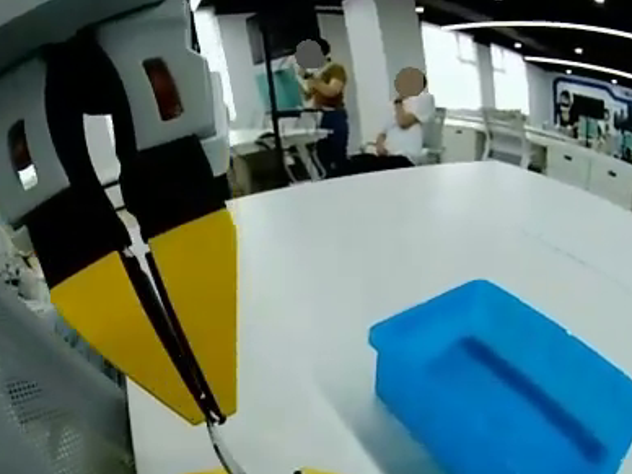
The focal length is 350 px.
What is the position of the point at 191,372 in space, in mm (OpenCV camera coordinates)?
(-29, 31, 72)

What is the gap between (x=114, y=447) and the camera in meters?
0.175

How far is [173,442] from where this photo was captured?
17.8cm

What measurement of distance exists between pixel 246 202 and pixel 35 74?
0.619 metres

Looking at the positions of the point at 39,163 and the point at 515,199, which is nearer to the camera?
the point at 39,163

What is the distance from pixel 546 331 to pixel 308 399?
6.94 inches

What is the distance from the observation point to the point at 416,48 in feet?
11.533

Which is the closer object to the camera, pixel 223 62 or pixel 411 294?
pixel 411 294

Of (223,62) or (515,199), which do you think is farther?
(223,62)

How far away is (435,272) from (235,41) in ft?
14.698

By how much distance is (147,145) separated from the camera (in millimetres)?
74

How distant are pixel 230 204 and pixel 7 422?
596 mm

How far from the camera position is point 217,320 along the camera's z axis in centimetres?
7.3

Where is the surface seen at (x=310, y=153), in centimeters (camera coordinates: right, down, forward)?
(-2.8, -59.1, 240.2)

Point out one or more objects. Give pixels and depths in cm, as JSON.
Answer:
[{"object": "blue container", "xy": [504, 408], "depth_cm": 19.1}]

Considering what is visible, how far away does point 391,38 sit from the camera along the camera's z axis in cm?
335.2

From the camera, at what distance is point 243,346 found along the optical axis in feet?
0.892

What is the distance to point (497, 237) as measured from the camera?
0.464 metres
